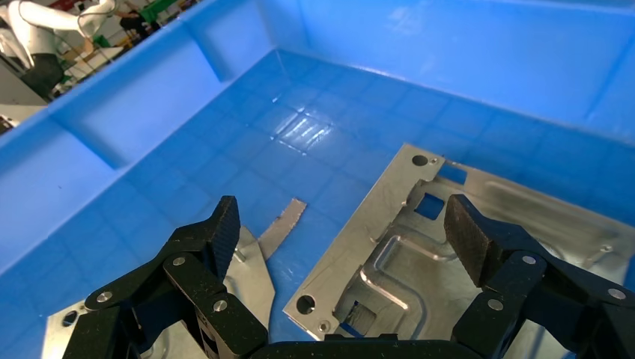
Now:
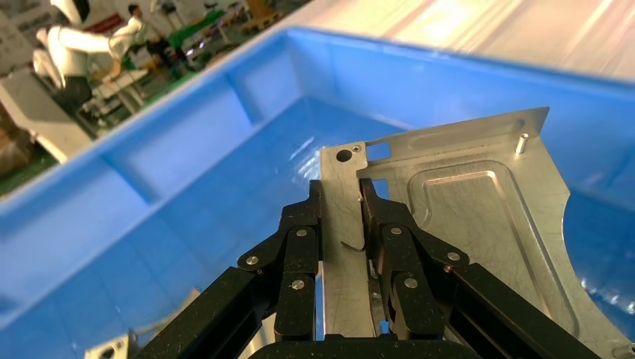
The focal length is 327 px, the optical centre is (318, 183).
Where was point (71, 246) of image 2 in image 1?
[31, 216]
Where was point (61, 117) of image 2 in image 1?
[35, 99]
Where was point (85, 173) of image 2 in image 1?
[37, 137]
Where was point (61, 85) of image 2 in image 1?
[30, 65]
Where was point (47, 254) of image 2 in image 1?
[5, 225]
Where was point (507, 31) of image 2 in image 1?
out of view
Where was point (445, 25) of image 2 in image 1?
out of view
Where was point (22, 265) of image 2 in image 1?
out of view
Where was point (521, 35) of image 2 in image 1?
out of view
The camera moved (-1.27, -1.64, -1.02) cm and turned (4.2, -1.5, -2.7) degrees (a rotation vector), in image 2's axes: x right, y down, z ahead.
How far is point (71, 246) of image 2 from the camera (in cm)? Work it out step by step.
Match in image 1: (31, 216)
Lens distortion: small
Without the rotation = (31, 216) rotated by (-4.2, 1.5, 2.7) degrees = (42, 226)
Disparity in x = 42 - 71 = -29 px
Pixels from centre = 42 - 318 = -276 px
Depth = (focal length · move right - pixels from centre · move ahead) / disparity = (327 · (-1.27) - (-276) · (-1.02)) / (-29) = (-415.29 - 281.52) / (-29) = -696.81 / (-29) = 24.0 cm
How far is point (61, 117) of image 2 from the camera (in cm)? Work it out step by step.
Match in image 1: (35, 99)
Lens distortion: small
Without the rotation = (35, 99) rotated by (-4.2, 1.5, 2.7) degrees = (58, 113)
Disparity in y = 113 - 117 = -4 px, too small to triangulate
Depth by eye ≈ 162.6 cm
